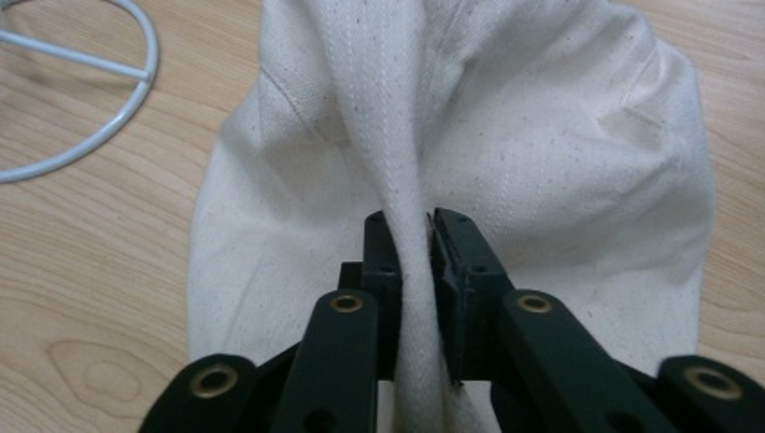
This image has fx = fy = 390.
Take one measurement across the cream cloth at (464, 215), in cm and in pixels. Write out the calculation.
True span ~ 19.2 cm
Edges: (195, 215), (711, 215)
Span in pixels = 711 - 195 = 516 px
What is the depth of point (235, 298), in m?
0.146
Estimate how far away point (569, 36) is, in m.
0.095
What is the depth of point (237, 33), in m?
0.230
